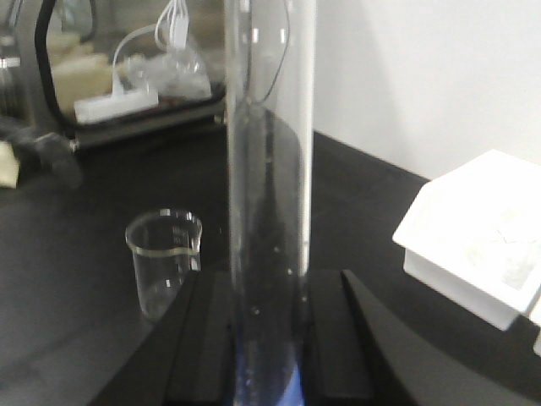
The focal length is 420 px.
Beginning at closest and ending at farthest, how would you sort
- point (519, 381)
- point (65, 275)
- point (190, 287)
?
point (190, 287), point (519, 381), point (65, 275)

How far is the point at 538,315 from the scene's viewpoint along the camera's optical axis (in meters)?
0.405

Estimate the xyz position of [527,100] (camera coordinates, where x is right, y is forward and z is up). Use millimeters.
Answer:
(373, 613, 132)

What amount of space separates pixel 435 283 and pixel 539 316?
0.130 metres

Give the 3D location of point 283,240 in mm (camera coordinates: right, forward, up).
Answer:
(3, 94, -11)

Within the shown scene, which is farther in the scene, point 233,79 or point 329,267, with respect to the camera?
point 329,267

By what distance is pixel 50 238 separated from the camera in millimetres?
610

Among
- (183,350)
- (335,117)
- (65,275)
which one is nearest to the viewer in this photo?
(183,350)

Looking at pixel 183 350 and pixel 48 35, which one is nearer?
pixel 183 350

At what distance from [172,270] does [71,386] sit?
140 millimetres

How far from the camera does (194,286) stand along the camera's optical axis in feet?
0.334

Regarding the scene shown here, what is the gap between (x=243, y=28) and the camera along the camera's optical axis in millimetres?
83

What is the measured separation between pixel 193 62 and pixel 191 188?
0.269 m

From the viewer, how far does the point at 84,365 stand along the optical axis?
42.8cm

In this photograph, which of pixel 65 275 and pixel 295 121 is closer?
pixel 295 121

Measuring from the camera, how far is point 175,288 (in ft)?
1.476

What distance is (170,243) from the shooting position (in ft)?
1.558

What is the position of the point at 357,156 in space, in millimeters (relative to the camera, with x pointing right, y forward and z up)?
(185, 883, 72)

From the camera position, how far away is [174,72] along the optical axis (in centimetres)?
83.3

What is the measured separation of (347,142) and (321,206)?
0.704ft

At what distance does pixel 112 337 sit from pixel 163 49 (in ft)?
1.810

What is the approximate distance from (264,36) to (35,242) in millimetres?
625

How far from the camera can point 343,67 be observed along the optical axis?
33.20 inches
